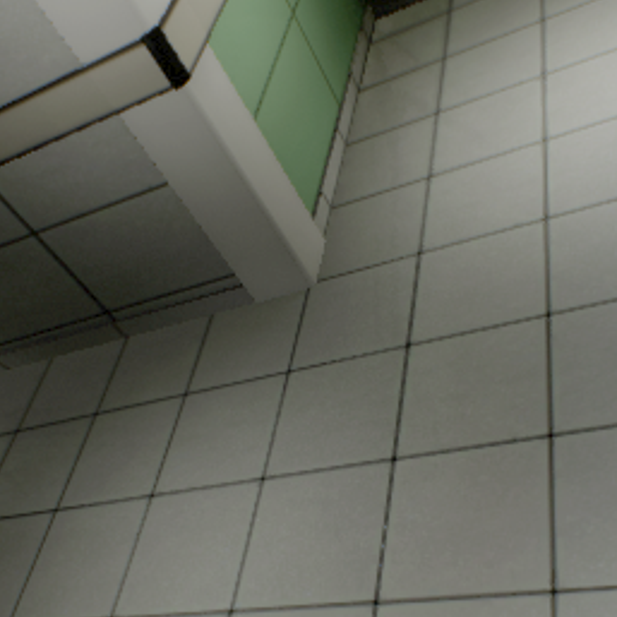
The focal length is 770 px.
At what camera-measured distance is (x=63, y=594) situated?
8.90 feet

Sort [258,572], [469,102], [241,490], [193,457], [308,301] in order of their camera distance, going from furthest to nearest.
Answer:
1. [469,102]
2. [308,301]
3. [193,457]
4. [241,490]
5. [258,572]

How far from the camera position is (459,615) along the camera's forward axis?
1.93m

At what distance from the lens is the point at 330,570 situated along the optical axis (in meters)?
2.23

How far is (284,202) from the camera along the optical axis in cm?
324

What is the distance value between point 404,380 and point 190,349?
1154 millimetres

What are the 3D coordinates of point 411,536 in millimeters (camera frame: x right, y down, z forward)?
(306, 685, 2185)

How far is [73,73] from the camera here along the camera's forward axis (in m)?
2.81

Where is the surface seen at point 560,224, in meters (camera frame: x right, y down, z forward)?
(0.92, -0.28, 2.86)

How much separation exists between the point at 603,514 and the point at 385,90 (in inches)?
113

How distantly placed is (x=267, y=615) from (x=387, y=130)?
253cm

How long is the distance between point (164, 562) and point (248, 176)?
4.79 ft

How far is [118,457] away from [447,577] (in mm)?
1611

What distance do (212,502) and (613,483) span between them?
54.0 inches

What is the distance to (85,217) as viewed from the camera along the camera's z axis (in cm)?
330

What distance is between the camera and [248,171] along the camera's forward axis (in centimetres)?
303

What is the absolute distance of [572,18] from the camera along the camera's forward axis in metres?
3.85

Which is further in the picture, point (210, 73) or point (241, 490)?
point (210, 73)

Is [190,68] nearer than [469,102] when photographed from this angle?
Yes

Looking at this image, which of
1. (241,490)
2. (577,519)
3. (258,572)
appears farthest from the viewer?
(241,490)

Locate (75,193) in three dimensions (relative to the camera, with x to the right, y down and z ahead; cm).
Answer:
(-93, -43, 322)

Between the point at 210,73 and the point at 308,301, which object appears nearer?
the point at 210,73

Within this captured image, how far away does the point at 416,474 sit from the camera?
2.34 m
